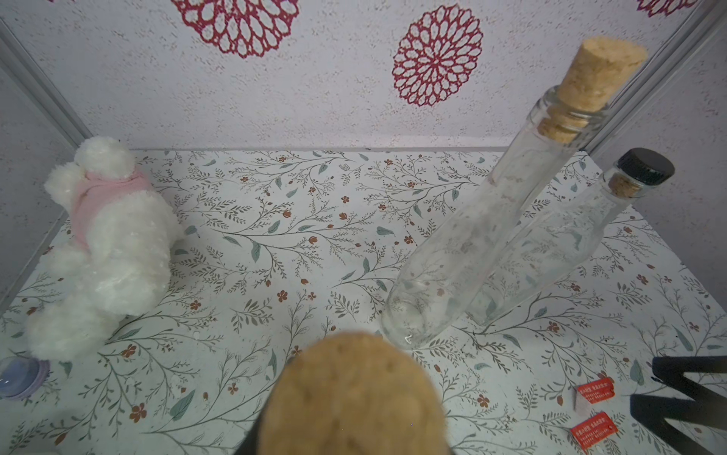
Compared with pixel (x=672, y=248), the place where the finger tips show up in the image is lower.
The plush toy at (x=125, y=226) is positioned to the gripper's left.
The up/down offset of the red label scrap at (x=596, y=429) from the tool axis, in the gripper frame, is 271 mm down.
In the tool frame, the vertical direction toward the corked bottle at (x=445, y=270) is down.
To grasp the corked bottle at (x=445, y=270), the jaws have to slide right.
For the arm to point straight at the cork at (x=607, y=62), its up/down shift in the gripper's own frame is 96 mm up.
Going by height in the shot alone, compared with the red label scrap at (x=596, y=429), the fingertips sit higher.
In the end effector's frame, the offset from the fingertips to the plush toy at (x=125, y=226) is 280 mm to the left, 60 mm down and 225 mm forward.
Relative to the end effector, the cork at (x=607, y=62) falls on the right.
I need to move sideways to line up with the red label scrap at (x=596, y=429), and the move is 318 mm to the right.
